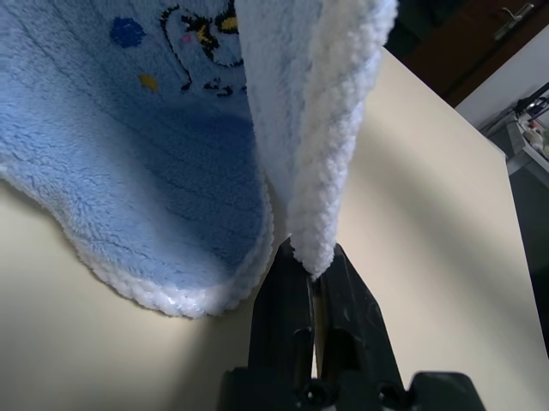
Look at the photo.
Any idea how far the spot at column 57, row 145 is from the spot at column 103, row 269, in cm? ~4.0 cm
Say the depth of the spot at column 103, row 269. I need it in cm. ~9.8 cm
Say how far the spot at column 93, row 268 is from the spot at column 121, row 199. I need it in cm. ~2.2 cm
How much further away from here is the spot at column 135, row 77 than the spot at column 73, row 212, in cm? ~2.5 cm
